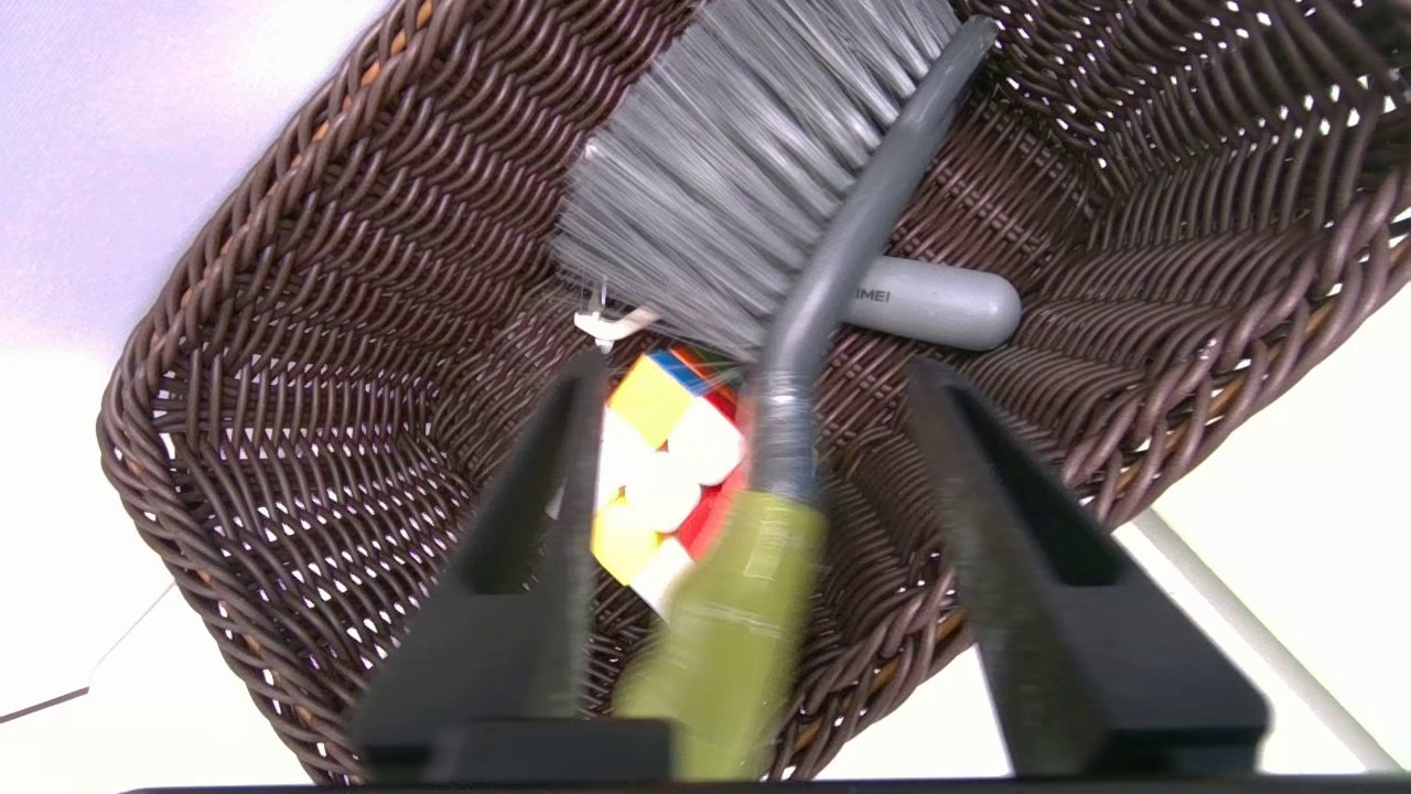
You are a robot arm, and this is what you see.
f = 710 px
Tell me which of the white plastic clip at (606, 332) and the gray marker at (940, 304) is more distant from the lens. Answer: the white plastic clip
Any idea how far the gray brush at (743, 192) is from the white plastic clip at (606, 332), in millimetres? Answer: ~86 mm
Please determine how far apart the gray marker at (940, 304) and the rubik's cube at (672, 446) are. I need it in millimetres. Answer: ~87 mm
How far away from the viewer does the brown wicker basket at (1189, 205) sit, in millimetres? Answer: ~177 mm
